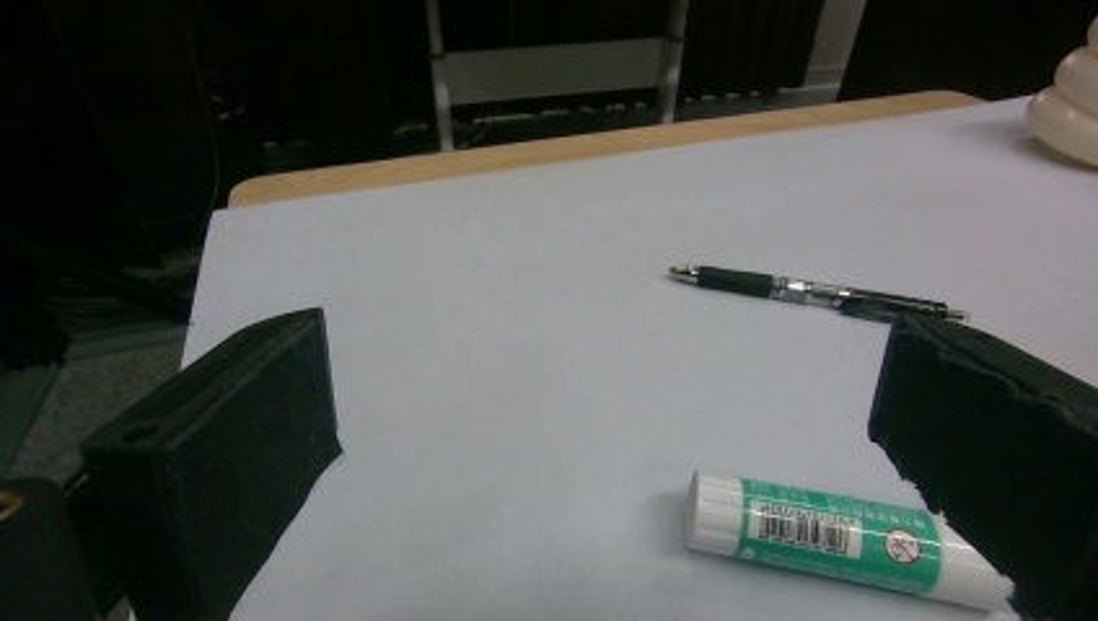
The width of the green barcoded label at (832,536) is 24 mm.
Measured along its longest side, the green barcoded label at (832,536) is about 56 mm.
The scene depth at the glue stick at (886,547) is 167 mm.
The direct distance between the glue stick at (886,547) and the pen at (871,304) works out to 155 mm.
